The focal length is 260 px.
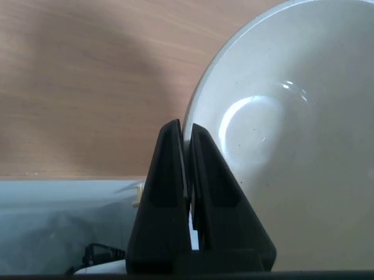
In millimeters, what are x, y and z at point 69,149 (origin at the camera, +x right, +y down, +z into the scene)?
(-89, 7, 182)

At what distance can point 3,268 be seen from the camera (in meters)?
0.716

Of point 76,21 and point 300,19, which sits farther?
point 76,21

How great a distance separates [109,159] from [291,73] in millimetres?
143

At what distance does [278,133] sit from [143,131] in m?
0.112

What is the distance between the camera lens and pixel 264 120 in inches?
6.70

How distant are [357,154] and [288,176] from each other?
1.66 inches

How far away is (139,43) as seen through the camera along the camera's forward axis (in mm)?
259

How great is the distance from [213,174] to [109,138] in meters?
0.138

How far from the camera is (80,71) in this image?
0.209 m

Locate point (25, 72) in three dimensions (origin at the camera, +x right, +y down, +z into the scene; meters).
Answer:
(-0.124, -0.052, 0.183)

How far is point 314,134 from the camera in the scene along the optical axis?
174 millimetres

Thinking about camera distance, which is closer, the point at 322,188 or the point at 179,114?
the point at 322,188

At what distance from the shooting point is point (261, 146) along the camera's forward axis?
0.173m

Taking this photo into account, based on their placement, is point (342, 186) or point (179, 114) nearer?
point (342, 186)

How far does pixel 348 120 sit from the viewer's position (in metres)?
0.165

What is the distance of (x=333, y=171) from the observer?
17.0 centimetres
